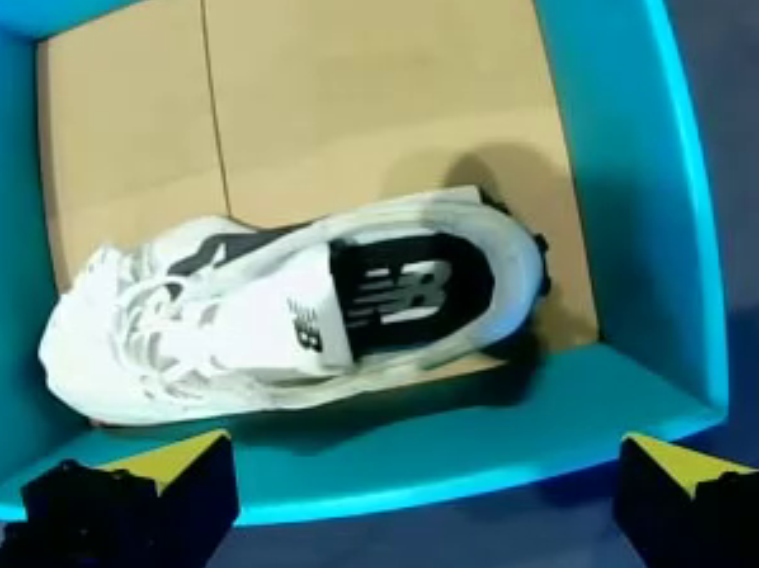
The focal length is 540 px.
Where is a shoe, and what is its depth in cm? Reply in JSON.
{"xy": [217, 320], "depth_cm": 22.9}
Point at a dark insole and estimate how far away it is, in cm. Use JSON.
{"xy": [407, 290], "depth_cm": 27.2}
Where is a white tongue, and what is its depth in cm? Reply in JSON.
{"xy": [277, 328], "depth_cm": 22.2}
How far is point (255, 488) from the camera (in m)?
0.199
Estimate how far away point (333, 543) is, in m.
0.322
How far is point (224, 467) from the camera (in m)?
0.101
